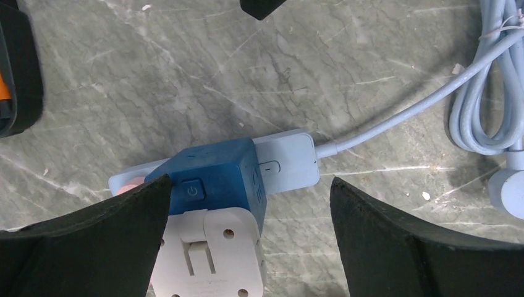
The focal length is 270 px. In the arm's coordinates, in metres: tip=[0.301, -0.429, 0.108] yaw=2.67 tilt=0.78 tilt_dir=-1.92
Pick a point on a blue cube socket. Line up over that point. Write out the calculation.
Blue cube socket: at (216, 176)
Where the gripper would land: (253, 177)
Error right in the image ≈ -0.018 m
Error up in the image ≈ 0.003 m
Image right, in the arm's axes = (cos(yaw), sin(yaw)) = (cos(2.67), sin(2.67)) = (-0.891, 0.454)
Image up, in the arm's axes = (-sin(yaw), cos(yaw)) = (-0.454, -0.891)
Move = error right × image right + error up × image up = -0.018 × (-0.891, 0.454) + 0.003 × (-0.454, -0.891) = (0.015, -0.011) m
New position = tip + move = (0.301, -0.429) + (0.015, -0.011) = (0.316, -0.440) m
Distance to move = √(0.015² + (-0.011)²) = 0.019 m
Lined up to begin with (within 0.02 m)? 0.019 < 0.02, so yes
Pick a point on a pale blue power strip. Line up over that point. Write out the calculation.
Pale blue power strip: at (290, 158)
Where the gripper would land: (253, 177)
Error right in the image ≈ 0.021 m
Error up in the image ≈ 0.005 m
Image right, in the arm's axes = (cos(yaw), sin(yaw)) = (cos(2.67), sin(2.67)) = (-0.891, 0.454)
Image up, in the arm's axes = (-sin(yaw), cos(yaw)) = (-0.454, -0.891)
Move = error right × image right + error up × image up = 0.021 × (-0.891, 0.454) + 0.005 × (-0.454, -0.891) = (-0.021, 0.005) m
New position = tip + move = (0.301, -0.429) + (-0.021, 0.005) = (0.280, -0.424) m
Distance to move = √((-0.021)² + 0.005²) = 0.022 m
Lined up to begin with (within 0.02 m)? 0.022 ≥ 0.02, so no
